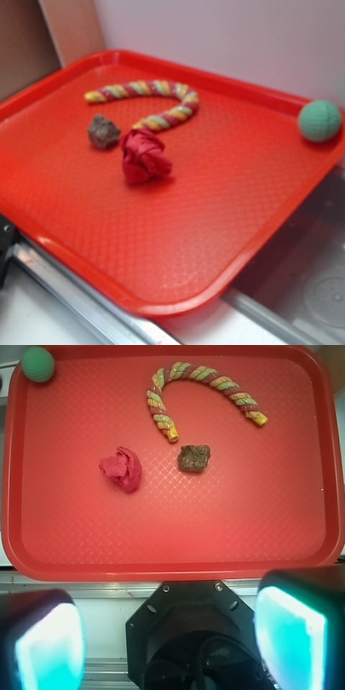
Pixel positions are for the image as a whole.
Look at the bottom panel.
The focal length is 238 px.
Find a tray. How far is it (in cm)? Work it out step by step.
Location: (277, 539)
Opposite edges: (4, 463), (340, 463)
Span in the image = 340 - 4 = 336 px
Actual span ≈ 39.8 cm
Distance from the camera = focal length · actual span / span in the image = 238 · 39.8 / 336 = 28.2 cm
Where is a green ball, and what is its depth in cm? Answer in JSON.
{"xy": [38, 364], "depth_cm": 26.2}
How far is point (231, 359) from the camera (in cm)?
28.9
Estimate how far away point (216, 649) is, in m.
0.19
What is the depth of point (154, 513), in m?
0.28
